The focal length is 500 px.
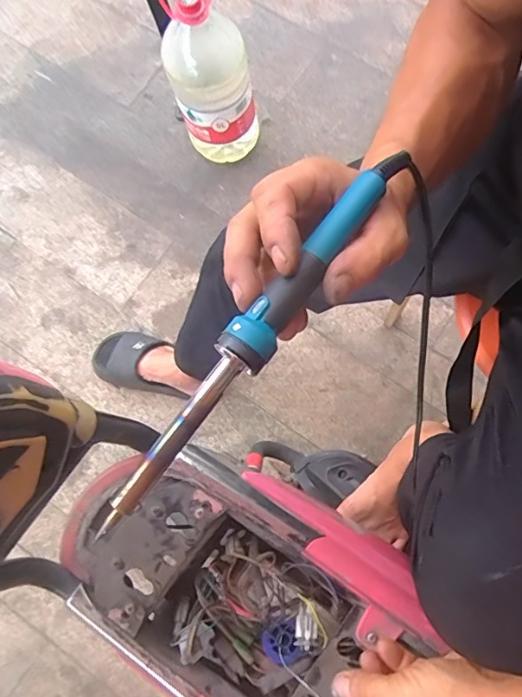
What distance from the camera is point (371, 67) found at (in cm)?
113.6

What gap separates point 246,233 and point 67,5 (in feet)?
4.065

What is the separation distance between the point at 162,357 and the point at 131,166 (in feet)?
1.536

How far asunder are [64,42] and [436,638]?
1346mm

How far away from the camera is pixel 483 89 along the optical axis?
354mm

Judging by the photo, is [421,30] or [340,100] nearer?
[421,30]

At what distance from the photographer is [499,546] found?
0.772 feet

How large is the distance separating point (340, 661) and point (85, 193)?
1027 millimetres

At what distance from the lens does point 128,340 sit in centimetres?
99.0

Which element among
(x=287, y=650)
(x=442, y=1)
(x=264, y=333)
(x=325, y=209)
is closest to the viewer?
(x=264, y=333)

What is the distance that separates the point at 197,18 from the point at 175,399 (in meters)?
0.656

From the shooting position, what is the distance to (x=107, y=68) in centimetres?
116.7

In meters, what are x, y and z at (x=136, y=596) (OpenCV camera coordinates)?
(-0.103, 0.207, 0.411)

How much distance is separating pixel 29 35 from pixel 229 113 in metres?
0.548

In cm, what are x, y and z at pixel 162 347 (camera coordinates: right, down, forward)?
(-18.6, 0.0, 97.2)

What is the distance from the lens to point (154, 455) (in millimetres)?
237

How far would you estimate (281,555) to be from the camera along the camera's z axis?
0.418 meters

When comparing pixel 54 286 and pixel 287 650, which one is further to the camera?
pixel 54 286

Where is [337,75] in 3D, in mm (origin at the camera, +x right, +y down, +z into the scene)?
(175, -606, 1140)

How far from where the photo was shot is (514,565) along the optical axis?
22.8 centimetres

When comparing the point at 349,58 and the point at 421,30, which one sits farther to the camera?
the point at 349,58

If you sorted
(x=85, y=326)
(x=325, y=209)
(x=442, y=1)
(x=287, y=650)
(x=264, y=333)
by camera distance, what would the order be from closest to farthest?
(x=264, y=333), (x=325, y=209), (x=442, y=1), (x=287, y=650), (x=85, y=326)

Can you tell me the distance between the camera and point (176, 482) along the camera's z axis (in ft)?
1.391
